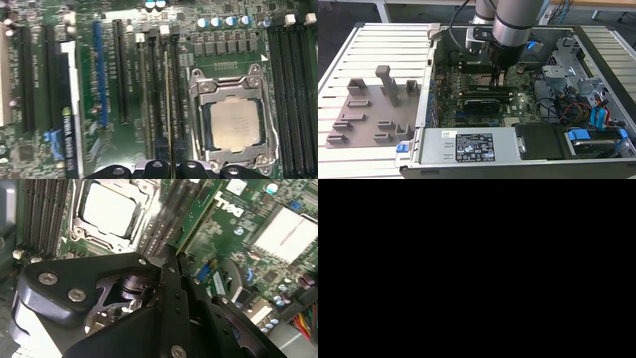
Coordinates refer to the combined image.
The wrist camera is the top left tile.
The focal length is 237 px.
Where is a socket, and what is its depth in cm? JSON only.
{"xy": [205, 87], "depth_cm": 21.1}
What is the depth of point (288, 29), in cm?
21.6
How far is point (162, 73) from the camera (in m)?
0.208
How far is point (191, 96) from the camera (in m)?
0.212
